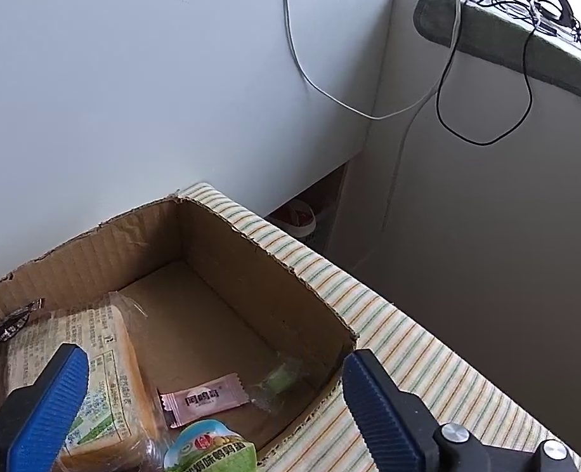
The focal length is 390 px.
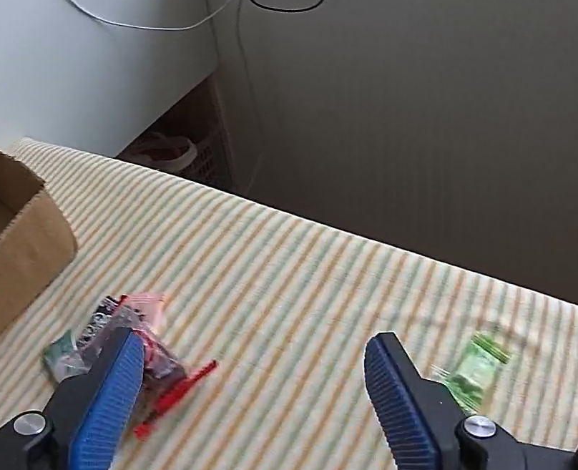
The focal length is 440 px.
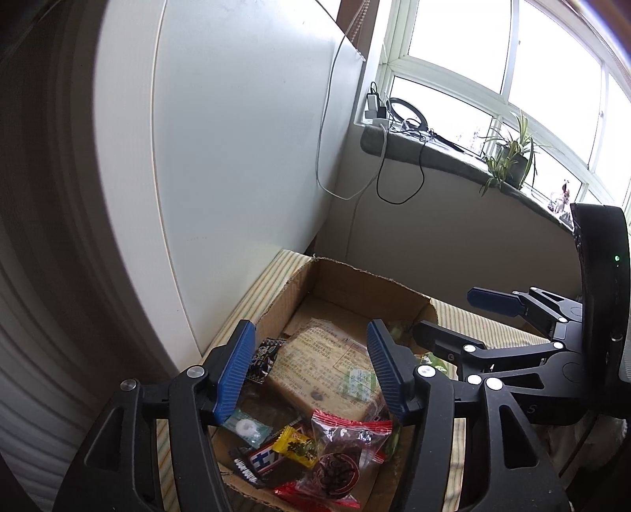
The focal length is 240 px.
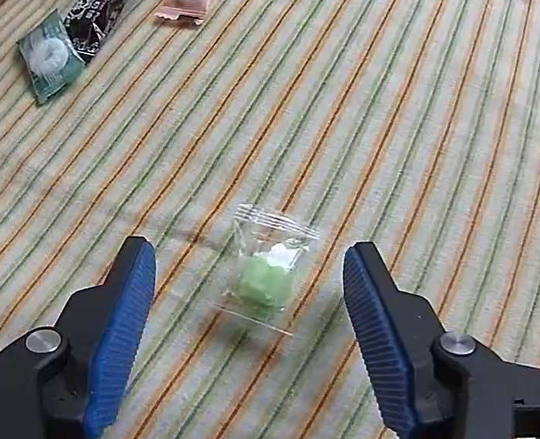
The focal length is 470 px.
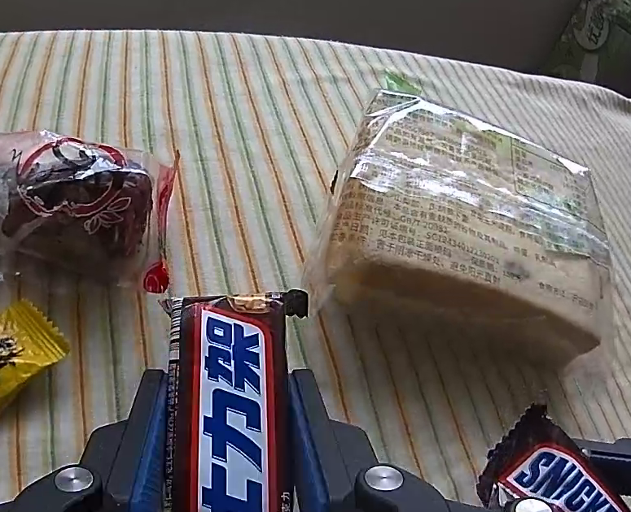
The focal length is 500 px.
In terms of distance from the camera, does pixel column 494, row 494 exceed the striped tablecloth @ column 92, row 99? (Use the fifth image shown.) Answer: no
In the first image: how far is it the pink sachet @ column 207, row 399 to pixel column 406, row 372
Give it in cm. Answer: 13.7 centimetres
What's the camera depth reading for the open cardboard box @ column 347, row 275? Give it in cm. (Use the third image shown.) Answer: 30.0 centimetres
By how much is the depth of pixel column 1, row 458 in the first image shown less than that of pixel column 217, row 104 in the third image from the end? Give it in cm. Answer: 8.6 centimetres
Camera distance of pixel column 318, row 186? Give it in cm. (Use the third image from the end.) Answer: 52.0 centimetres
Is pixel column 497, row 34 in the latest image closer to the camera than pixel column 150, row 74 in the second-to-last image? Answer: no
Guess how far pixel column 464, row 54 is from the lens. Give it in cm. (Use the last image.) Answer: 77.8 centimetres
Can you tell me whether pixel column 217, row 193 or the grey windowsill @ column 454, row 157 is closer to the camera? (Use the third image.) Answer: pixel column 217, row 193
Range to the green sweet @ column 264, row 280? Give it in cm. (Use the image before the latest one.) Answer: 13.7 centimetres
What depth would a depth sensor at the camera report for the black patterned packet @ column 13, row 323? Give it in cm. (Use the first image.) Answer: 18.8 centimetres
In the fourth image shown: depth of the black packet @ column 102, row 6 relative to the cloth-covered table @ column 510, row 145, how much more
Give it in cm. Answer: 3.1 centimetres
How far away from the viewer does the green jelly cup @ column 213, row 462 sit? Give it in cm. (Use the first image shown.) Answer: 14.3 centimetres
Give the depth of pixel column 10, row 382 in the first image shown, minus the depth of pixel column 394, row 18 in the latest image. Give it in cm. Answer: -52.9 centimetres
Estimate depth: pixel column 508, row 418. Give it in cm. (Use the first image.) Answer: 23.6 centimetres
